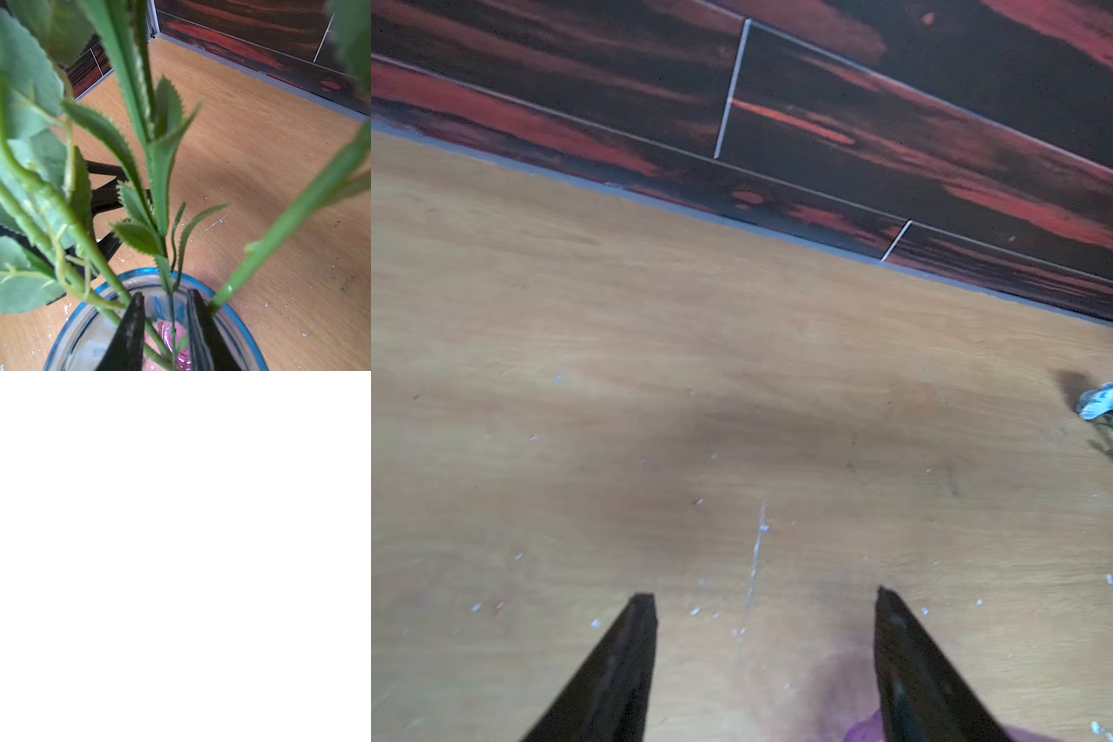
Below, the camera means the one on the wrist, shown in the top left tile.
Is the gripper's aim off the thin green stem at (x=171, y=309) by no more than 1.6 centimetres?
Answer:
no
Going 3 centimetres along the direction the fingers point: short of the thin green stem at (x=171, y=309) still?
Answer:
no
